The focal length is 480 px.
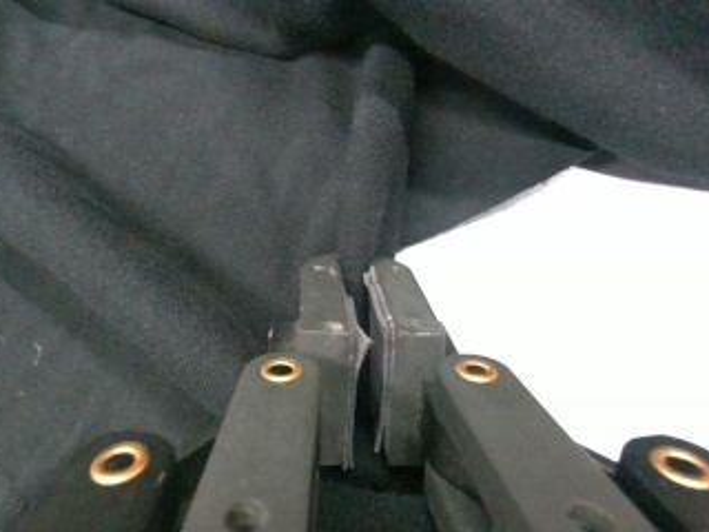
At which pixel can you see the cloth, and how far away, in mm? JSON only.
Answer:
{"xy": [120, 222], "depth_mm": 132}

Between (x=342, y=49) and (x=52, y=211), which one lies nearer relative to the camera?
(x=52, y=211)

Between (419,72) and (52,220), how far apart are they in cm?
11.3

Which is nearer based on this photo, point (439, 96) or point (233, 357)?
point (233, 357)

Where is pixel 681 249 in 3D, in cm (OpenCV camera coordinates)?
(8.1, -0.4, 12.8)

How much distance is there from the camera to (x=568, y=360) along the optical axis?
12.0cm

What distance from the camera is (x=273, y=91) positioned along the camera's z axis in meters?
0.160

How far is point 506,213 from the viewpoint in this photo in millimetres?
123

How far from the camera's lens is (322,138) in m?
0.147

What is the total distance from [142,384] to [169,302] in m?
0.029

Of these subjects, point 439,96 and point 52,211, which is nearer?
point 52,211

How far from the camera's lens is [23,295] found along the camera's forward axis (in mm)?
147

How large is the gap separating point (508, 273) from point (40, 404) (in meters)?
0.127

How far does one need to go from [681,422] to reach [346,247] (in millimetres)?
81

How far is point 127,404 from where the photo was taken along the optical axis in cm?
11.4

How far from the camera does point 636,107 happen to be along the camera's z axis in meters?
0.112

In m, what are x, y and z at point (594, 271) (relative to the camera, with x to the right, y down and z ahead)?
(0.061, 0.001, 0.128)

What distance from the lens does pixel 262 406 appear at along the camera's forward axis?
0.205 feet
